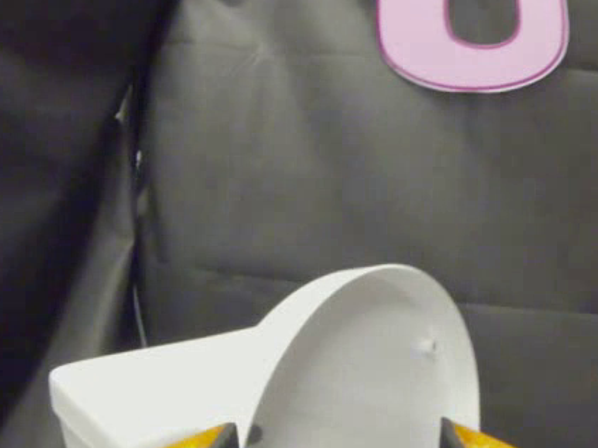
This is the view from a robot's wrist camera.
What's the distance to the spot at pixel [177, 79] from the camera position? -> I'd say 704 mm.
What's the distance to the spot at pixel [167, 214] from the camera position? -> I'd say 717 mm.
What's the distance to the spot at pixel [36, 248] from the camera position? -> I'd say 507 mm.
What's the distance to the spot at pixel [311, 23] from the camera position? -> I'd say 646 mm.
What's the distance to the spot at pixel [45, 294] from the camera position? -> I'd say 516 mm.
